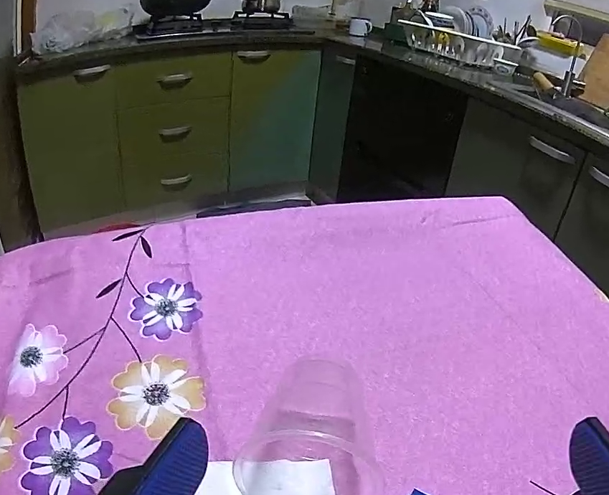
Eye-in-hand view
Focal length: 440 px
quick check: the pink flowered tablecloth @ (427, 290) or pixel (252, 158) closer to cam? The pink flowered tablecloth @ (427, 290)
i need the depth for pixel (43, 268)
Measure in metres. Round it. 0.38 m
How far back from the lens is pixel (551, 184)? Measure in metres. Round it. 0.92 m
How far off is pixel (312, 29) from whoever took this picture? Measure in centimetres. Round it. 193 cm
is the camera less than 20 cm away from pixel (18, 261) No
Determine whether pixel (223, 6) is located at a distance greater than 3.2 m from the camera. No
